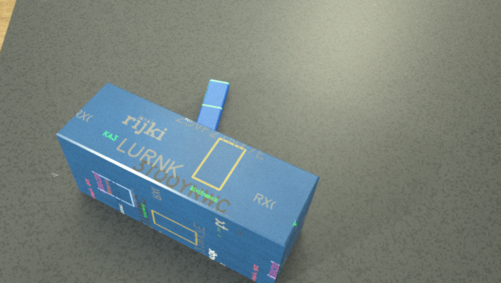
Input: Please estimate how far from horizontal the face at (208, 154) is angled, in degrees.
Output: 0
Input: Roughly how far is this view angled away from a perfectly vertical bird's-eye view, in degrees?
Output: 37
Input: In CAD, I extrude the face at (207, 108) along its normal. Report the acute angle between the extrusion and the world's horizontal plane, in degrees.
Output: 90
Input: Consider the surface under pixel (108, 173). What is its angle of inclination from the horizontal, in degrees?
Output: 90
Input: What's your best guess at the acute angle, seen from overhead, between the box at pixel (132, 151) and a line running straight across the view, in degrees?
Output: 27
